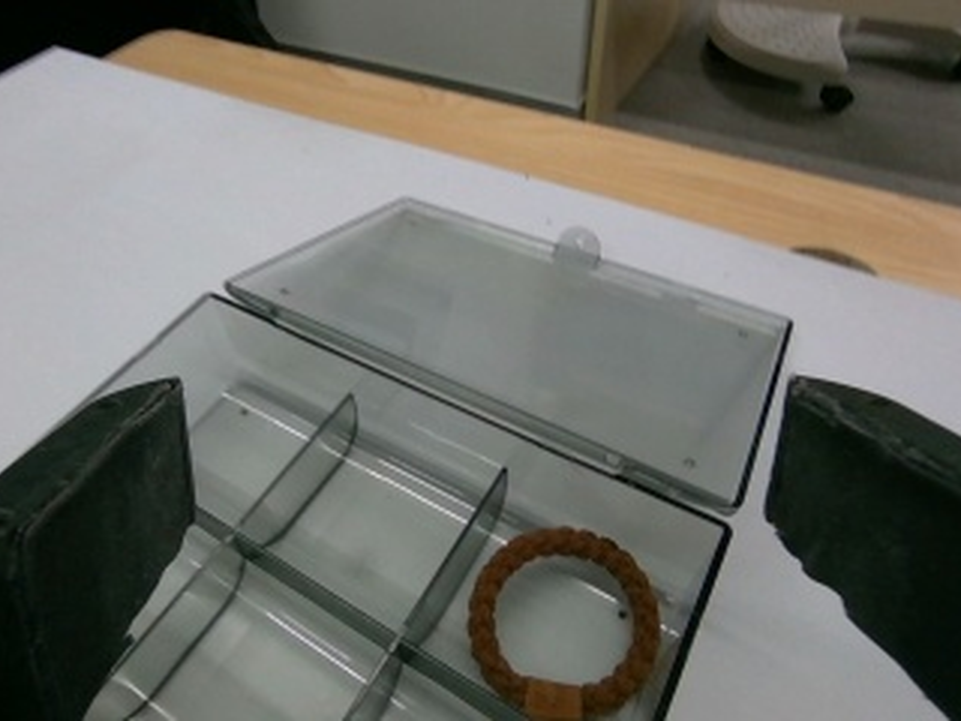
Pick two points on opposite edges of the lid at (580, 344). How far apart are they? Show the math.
Real size ≈ 19.8 cm
Opposite edges: (331, 235), (760, 423)
Size in the image = √((760 - 331)² + (423 - 235)²) = 468 px
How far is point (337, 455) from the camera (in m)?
0.229
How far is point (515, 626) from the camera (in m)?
0.188
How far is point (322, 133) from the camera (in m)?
0.385
